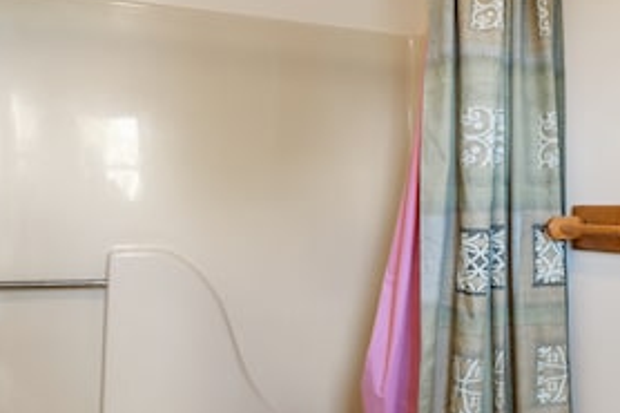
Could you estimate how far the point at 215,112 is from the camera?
187cm

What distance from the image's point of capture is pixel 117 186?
1.79m

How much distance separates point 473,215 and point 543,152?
24 centimetres

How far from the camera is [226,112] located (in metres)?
1.88

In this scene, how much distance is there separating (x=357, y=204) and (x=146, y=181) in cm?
70

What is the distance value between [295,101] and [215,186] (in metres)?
0.40

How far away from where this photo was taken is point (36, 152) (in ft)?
5.69

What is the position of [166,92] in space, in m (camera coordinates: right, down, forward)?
(-0.43, -0.35, 1.83)

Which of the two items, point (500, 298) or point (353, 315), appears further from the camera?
point (353, 315)

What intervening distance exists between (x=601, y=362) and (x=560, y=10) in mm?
851

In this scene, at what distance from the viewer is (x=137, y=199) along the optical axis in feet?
5.90

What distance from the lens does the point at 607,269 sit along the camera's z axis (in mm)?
1196

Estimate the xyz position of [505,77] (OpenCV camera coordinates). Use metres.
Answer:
(0.44, -0.29, 1.23)

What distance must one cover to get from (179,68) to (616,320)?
144 centimetres

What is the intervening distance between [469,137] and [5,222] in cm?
133

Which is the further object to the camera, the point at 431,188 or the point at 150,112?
the point at 150,112

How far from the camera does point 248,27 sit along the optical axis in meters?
1.89

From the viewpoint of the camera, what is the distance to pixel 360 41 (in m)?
1.99

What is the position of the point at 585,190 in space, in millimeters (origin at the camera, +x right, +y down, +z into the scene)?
(656, -36, 1264)

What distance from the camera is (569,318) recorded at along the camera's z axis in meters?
1.29

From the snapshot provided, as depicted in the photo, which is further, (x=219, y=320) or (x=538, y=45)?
(x=219, y=320)
